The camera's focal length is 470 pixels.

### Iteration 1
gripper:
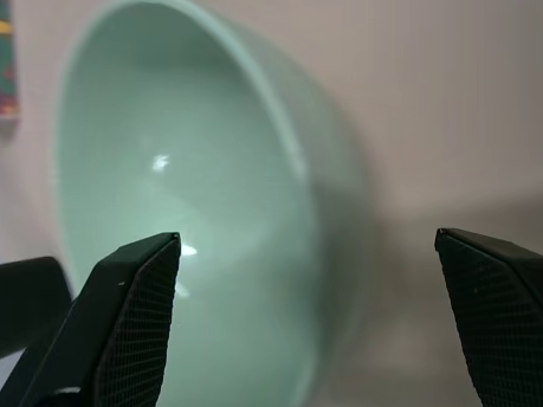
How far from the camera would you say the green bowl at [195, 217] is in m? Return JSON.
{"answer_m": 0.197}
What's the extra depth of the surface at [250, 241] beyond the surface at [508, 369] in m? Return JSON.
{"answer_m": 0.103}
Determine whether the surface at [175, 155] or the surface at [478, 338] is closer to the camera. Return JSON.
{"answer": "surface at [478, 338]"}
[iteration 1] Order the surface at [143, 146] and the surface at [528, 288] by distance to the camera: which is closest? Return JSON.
{"answer": "surface at [528, 288]"}

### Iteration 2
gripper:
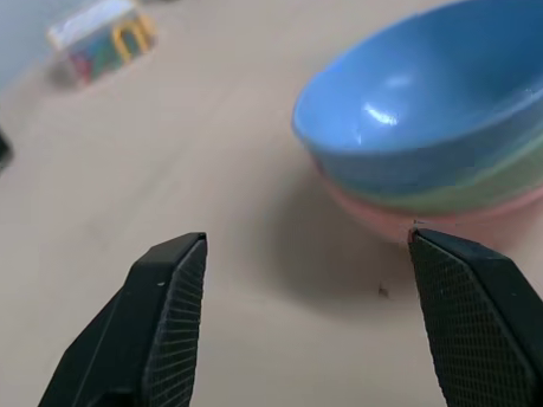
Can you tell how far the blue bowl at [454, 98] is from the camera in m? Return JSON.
{"answer_m": 0.266}
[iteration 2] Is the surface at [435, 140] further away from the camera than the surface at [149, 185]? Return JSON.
{"answer": false}
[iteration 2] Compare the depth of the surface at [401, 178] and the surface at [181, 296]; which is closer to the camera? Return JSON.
{"answer": "surface at [181, 296]"}
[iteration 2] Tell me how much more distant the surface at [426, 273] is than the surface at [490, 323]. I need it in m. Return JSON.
{"answer_m": 0.028}
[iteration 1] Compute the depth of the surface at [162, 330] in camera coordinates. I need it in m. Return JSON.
{"answer_m": 0.088}
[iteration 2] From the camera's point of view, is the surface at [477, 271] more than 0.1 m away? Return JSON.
{"answer": false}
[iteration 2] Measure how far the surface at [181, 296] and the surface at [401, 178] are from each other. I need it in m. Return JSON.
{"answer_m": 0.130}
